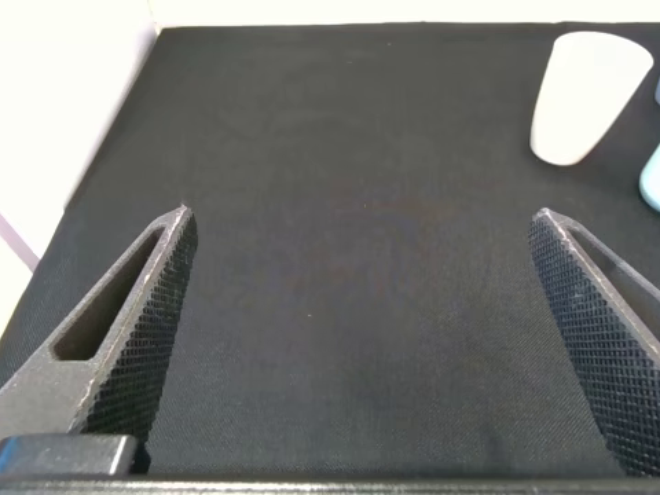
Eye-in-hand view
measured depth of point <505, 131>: 0.494 m
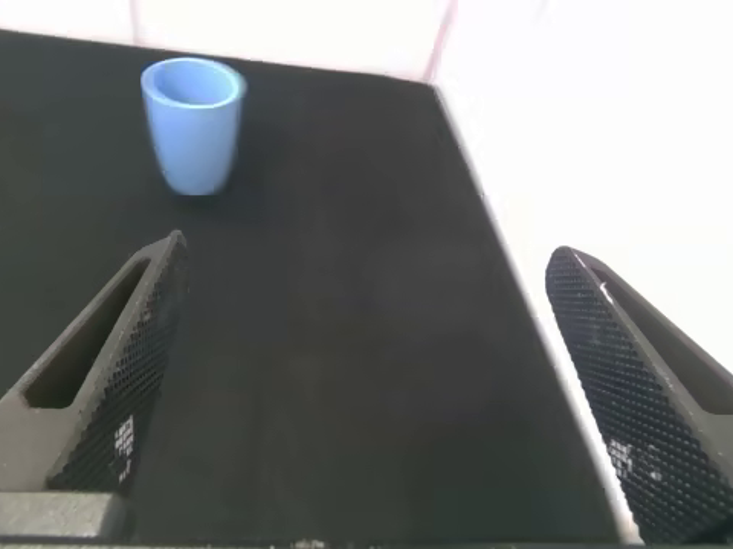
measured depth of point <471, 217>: 0.533 m
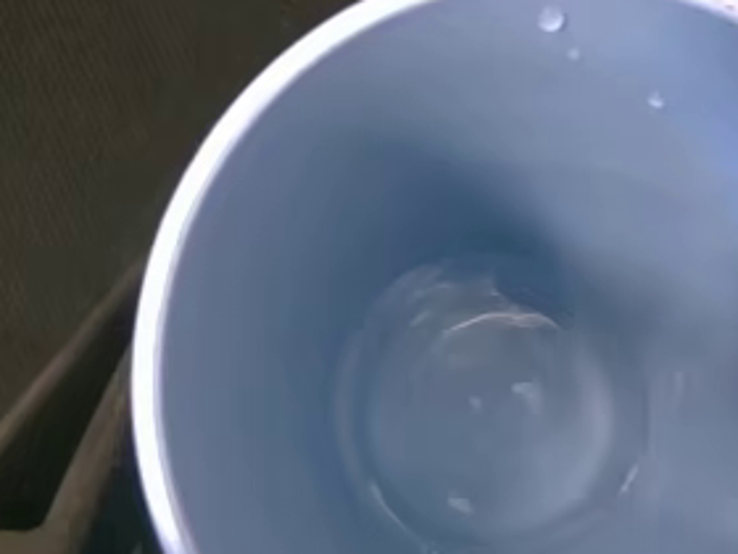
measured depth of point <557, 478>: 0.144 m
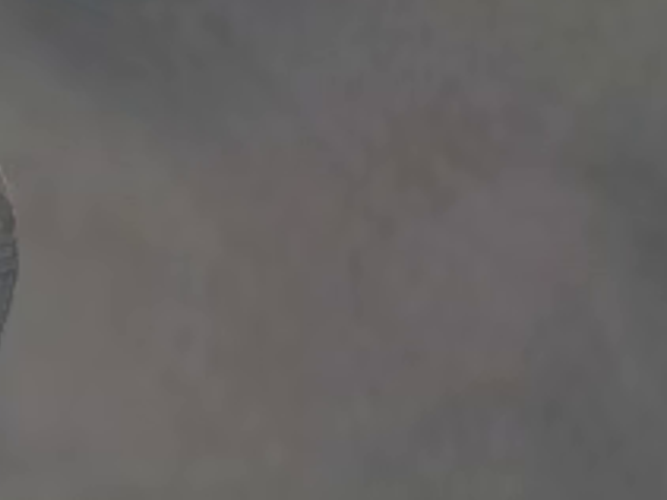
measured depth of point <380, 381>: 0.285 m
